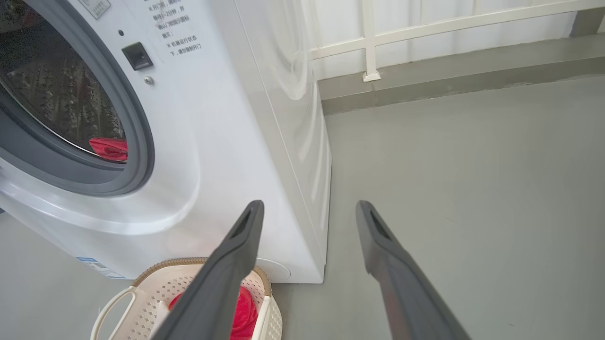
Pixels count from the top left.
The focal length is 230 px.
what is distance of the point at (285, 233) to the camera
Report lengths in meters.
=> about 0.374 meters
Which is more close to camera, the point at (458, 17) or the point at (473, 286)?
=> the point at (473, 286)
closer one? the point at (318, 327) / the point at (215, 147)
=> the point at (215, 147)
